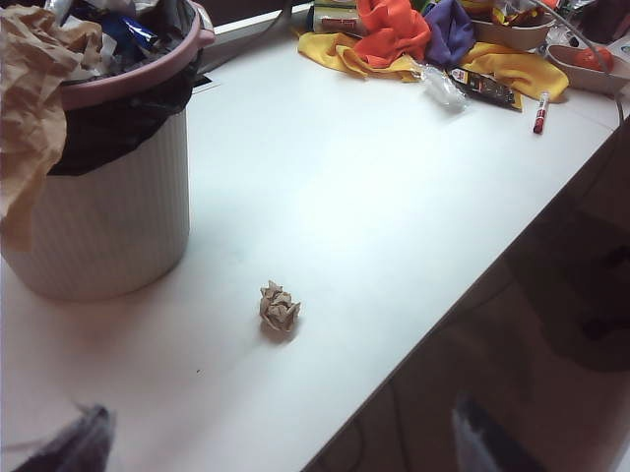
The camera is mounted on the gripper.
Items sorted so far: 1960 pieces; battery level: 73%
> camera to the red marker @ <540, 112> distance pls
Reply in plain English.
The distance from the camera to the red marker @ <540, 112> is 85.2 centimeters.
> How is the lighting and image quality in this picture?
The tabletop is brightly lit with some glare, while the area beyond its edge is dark and the image is a little soft.
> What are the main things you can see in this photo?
Trash bin, crumpled brown paper, colorful cloths, red marker, wrappers, white table
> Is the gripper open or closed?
Open
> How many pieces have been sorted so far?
1960 pieces
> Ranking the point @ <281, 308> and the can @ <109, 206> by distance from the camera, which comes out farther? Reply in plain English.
Between the can @ <109, 206> and the point @ <281, 308>, the one that lies farther from the camera is the point @ <281, 308>.
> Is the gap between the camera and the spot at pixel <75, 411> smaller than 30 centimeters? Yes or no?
No
